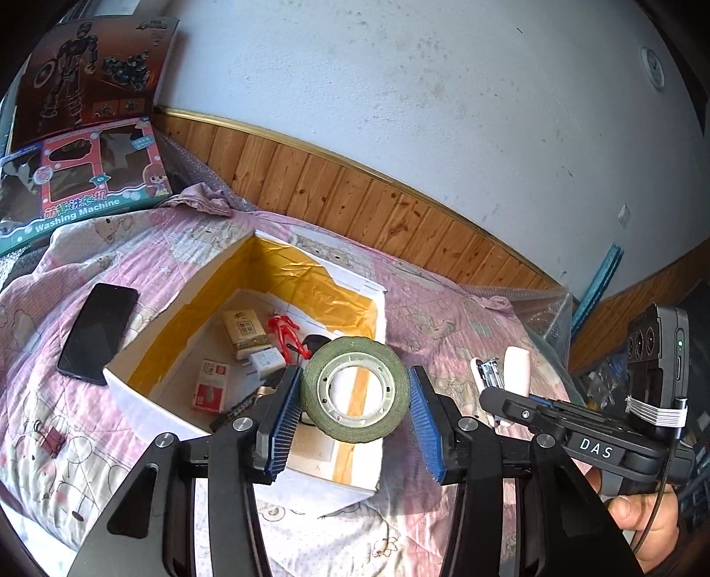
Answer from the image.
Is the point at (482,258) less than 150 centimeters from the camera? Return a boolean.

true

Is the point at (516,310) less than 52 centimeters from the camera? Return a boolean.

false

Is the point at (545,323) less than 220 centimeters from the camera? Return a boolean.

true

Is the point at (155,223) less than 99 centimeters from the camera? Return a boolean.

true

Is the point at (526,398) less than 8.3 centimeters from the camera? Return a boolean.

false

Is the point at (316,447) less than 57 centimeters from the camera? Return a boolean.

true

